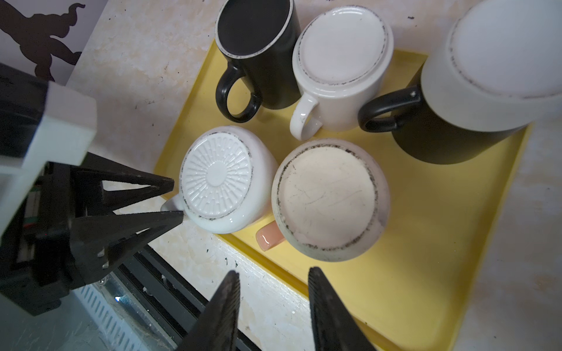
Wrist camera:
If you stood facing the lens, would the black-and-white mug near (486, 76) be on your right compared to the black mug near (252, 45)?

No

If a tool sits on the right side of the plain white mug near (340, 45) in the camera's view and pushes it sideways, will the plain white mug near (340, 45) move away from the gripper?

No

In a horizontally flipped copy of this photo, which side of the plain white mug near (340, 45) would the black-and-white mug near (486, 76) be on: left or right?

Left

